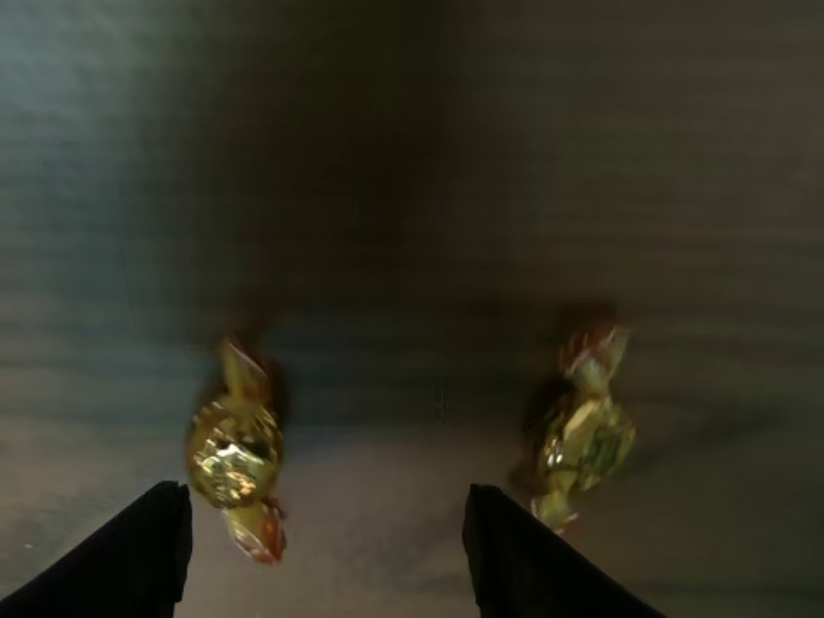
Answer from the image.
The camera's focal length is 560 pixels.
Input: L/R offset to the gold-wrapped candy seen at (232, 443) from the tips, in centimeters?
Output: Should be 2.1 cm left.
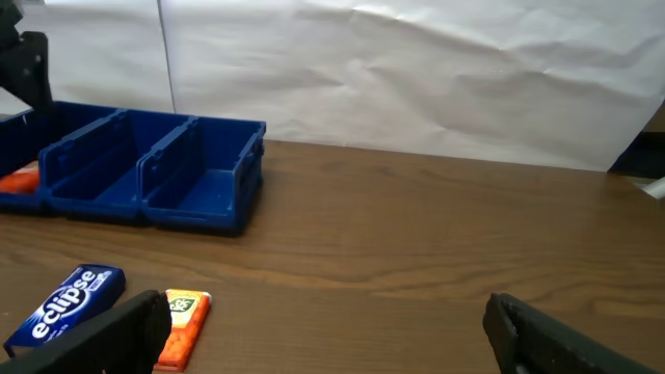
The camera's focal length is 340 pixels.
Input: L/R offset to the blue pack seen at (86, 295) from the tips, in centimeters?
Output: Should be 19.0 cm left.
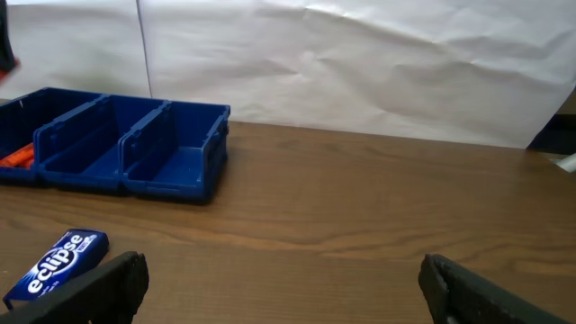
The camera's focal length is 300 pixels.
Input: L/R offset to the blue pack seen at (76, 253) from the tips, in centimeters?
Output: Should be 19.0 cm left.
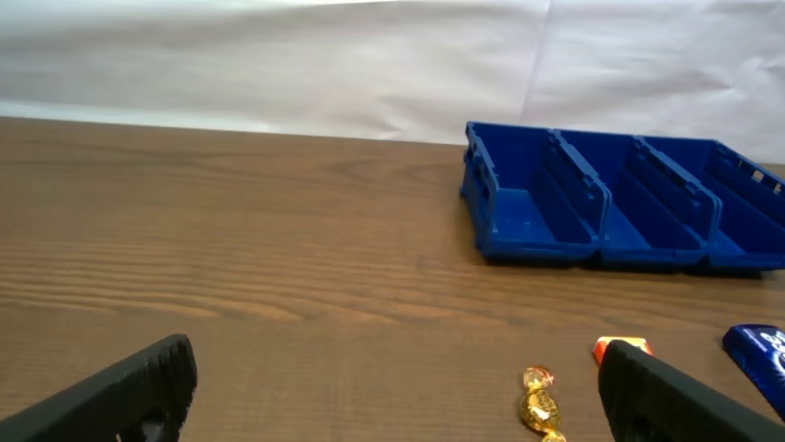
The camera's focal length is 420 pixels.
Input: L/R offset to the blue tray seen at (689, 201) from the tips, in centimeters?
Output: Should be 25.9 cm right.
